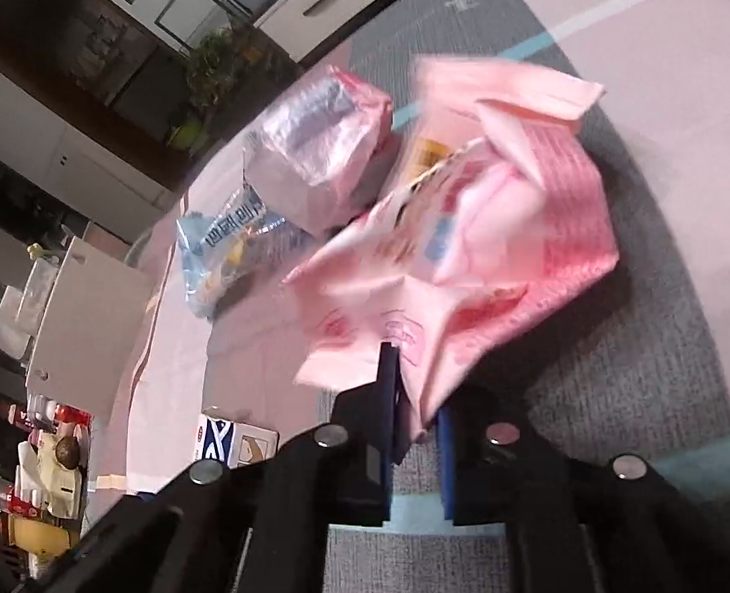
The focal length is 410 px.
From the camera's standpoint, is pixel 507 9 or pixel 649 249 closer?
pixel 649 249

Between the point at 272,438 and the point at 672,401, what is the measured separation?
0.565 ft

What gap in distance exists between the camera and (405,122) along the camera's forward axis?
223mm

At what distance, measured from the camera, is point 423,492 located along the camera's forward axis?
0.433 feet

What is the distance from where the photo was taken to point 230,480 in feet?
0.23

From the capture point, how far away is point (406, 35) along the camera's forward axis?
0.906 feet

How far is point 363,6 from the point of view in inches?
54.48

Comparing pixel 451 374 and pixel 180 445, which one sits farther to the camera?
pixel 180 445

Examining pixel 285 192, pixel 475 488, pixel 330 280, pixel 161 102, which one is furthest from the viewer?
pixel 161 102

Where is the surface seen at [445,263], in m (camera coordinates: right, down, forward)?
(0.019, -0.008, 0.098)

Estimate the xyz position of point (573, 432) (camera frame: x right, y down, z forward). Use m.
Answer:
(0.059, 0.042, 0.105)

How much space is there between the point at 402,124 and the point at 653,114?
143 mm

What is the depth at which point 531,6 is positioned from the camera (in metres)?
0.19

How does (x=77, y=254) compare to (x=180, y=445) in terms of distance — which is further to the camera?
(x=77, y=254)

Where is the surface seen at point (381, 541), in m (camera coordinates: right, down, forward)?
(0.003, 0.091, 0.134)

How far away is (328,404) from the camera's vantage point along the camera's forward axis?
17.9cm

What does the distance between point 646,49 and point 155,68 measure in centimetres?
352.5

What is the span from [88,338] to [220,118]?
1519 millimetres

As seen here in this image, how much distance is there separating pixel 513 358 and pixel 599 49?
148 millimetres

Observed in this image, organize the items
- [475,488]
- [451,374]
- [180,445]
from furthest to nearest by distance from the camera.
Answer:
[180,445], [451,374], [475,488]

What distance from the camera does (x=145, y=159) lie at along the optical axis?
2.56m

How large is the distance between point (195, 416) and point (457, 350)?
9.15 inches

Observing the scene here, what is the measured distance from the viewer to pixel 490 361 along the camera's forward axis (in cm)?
13.4
